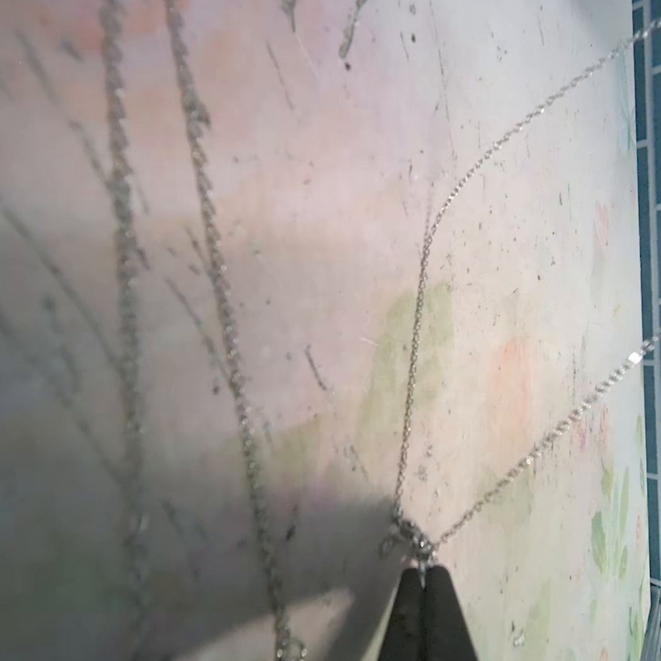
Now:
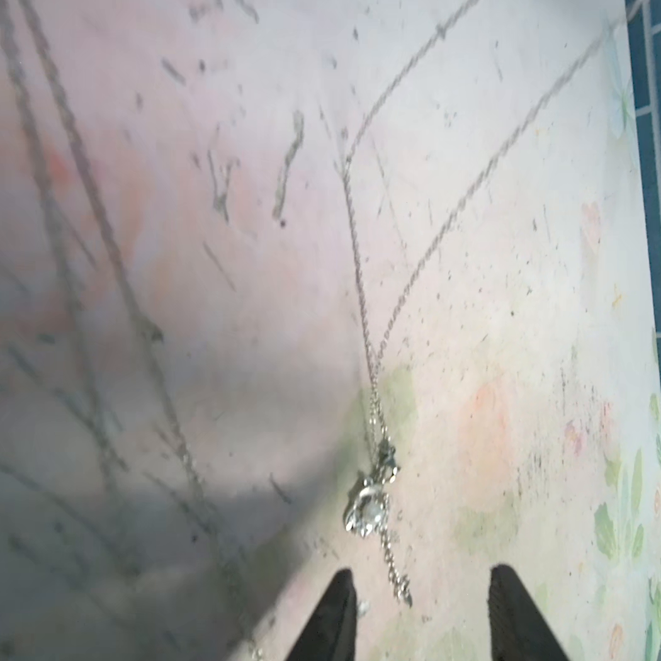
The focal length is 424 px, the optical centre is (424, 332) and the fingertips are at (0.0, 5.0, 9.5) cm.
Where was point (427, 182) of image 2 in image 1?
[479, 103]
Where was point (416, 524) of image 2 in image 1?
[443, 467]
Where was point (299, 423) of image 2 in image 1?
[342, 299]
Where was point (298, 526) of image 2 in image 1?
[330, 422]
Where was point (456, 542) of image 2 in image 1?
[478, 503]
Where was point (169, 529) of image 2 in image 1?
[187, 365]
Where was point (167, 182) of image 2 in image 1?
out of view
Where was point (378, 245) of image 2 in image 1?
[432, 143]
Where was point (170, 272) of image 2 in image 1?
[228, 52]
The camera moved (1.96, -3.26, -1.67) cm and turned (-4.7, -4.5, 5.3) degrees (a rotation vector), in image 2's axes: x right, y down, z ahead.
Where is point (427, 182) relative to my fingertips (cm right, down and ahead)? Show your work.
In image 1: (479, 103)
Lens distortion: small
Corrected for the turn = (479, 103) rotated by (4.7, 4.5, -5.3) degrees = (492, 47)
Disparity in y = 47 - 182 = -135 px
Pixels from centre = 47 - 332 = -285 px
Depth = (focal length × move down - pixels from centre × move ahead) / disparity = (424 × (-3.26) - (-285) × (-1.67)) / (-135) = (-1382.24 - 475.95) / (-135) = -1858.19 / (-135) = 13.8 cm
Right of the camera ≈ 0.1 cm
Down from the camera ≈ -4.6 cm
From the fingertips = (right, down, depth) - fingertips = (0.1, -4.6, 13.8) - (0.0, 5.0, 9.5) = (0.1, -9.6, 4.3) cm
Would the fingertips close on that exact spot? no
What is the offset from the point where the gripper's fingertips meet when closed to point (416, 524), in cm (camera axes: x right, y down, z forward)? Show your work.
In image 1: (443, 467)
Lens distortion: small
Corrected for the turn = (443, 467) rotated by (4.7, 4.5, -5.3) degrees = (486, 427)
Disparity in y = 427 - 524 = -97 px
Pixels from centre = 427 - 332 = 95 px
Depth = (focal length × move down - pixels from centre × move ahead) / disparity = (424 × (-3.26) - 95 × (-1.67)) / (-97) = (-1382.24 - (-158.65)) / (-97) = -1223.59 / (-97) = 12.6 cm
Right of the camera ≈ -0.2 cm
Down from the camera ≈ 5.3 cm
From the fingertips = (right, down, depth) - fingertips = (-0.2, 5.3, 12.6) - (0.0, 5.0, 9.5) = (-0.2, 0.3, 3.1) cm
Would the fingertips close on that exact spot? no
